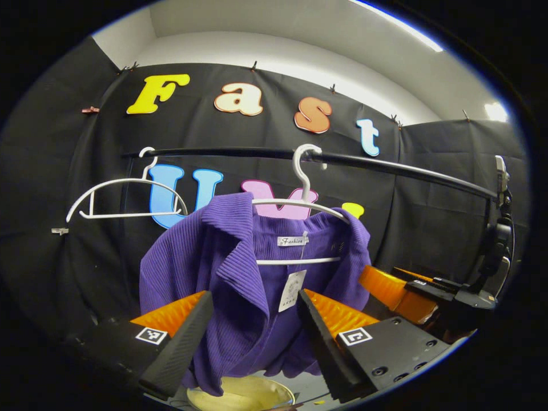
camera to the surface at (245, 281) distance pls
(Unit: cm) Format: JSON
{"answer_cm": 13.9}
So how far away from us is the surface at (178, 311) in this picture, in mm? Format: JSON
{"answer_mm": 91}
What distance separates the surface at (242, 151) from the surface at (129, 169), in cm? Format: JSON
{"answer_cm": 38.2}
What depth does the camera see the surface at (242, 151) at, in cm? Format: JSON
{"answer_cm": 27.9}
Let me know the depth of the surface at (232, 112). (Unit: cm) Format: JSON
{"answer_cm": 73.3}
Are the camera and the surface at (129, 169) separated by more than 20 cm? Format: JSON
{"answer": true}
